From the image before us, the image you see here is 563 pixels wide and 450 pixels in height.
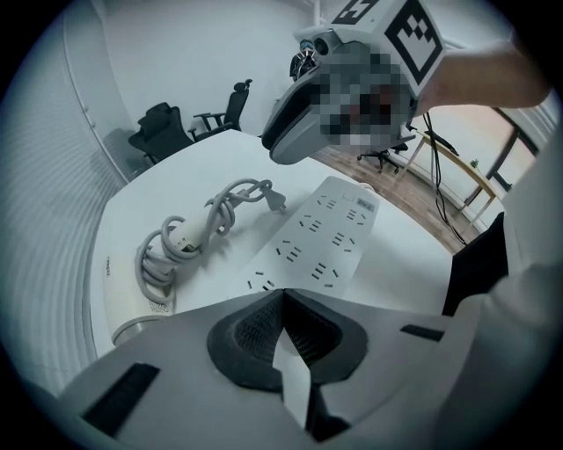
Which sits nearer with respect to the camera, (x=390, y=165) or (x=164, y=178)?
(x=164, y=178)

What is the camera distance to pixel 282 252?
131 millimetres

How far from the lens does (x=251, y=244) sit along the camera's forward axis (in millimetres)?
178

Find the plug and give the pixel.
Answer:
[274,197]

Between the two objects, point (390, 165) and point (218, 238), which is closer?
point (218, 238)

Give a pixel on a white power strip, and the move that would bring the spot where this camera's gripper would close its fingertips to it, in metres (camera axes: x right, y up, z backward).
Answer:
(321, 239), offset (0.036, 0.037, -0.027)

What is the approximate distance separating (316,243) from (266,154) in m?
0.29

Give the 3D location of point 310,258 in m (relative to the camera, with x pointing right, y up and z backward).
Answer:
(0.029, -0.034, -0.126)

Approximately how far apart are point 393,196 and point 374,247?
5.550 ft

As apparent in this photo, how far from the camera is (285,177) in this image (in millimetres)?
266

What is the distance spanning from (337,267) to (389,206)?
0.20 meters

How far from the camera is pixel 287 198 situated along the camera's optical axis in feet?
0.75

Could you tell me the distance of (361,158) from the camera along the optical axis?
5.797ft

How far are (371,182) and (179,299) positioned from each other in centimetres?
191.9

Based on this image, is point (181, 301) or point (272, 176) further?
point (272, 176)

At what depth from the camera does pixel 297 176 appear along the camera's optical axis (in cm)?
26.7

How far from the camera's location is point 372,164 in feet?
5.47

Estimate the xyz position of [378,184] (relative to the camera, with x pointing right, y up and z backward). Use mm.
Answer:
(1235, 509, -1408)

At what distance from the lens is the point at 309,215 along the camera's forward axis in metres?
0.15
